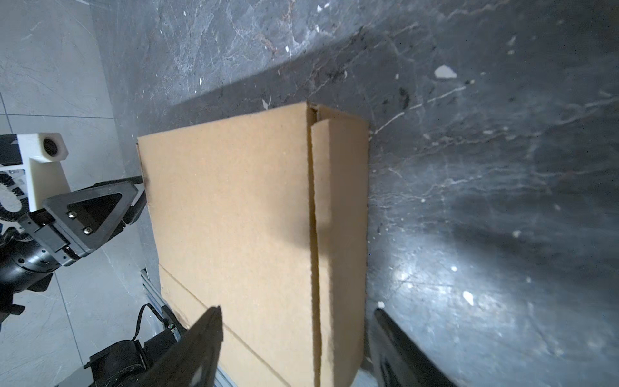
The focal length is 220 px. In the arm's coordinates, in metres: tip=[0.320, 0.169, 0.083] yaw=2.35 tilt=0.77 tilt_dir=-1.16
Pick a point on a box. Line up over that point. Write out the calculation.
Box: pixel (256, 183)
Going straight down, the gripper lands at: (324, 290)
Offset right in the image ~ -0.046 m
Offset up in the image ~ 0.047 m
Image right, in the arm's axes = (cos(yaw), sin(yaw)) = (cos(2.35), sin(2.35)) = (-0.703, 0.711)
Image up, in the arm's axes = (-sin(yaw), cos(yaw)) = (-0.711, -0.703)
Move = offset right * image right + offset up * image up = -0.046 * (-0.703, 0.711) + 0.047 * (-0.711, -0.703) = (-0.001, -0.066) m
Goal = tip + move = (0.320, 0.169) + (-0.001, -0.066) = (0.319, 0.103) m
Length of the move = sqrt((-0.001)**2 + (-0.066)**2) = 0.066 m
Already lined up (within 0.02 m)? 0.066 >= 0.02, so no
